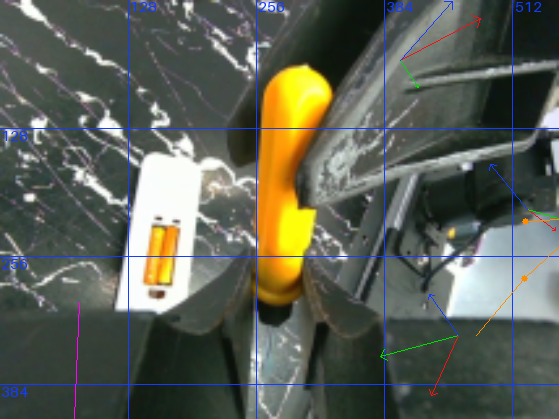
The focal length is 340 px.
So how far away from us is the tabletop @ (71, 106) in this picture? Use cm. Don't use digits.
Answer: Twenty-six centimetres
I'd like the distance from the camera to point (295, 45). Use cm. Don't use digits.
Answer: Ten centimetres
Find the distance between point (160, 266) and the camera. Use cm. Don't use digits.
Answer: Twenty-five centimetres
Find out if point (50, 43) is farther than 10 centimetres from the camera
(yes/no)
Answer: Yes
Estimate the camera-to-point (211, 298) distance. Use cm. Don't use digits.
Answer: Nine centimetres
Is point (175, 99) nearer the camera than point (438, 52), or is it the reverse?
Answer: Point (438, 52)
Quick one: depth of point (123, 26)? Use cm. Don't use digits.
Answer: Thirty centimetres
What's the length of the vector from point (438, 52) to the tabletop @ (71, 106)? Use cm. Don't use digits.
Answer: Twenty-eight centimetres
